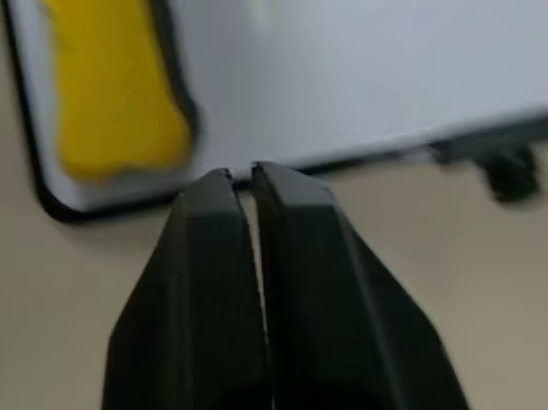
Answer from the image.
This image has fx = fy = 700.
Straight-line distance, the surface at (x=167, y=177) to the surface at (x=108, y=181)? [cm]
1.3 centimeters

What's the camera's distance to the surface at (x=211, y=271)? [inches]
2.8 inches

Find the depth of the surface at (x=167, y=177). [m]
0.148 meters

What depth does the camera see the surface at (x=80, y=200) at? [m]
0.150 meters

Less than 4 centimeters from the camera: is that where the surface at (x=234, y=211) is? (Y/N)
N

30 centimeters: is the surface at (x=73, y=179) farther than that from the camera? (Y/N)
N

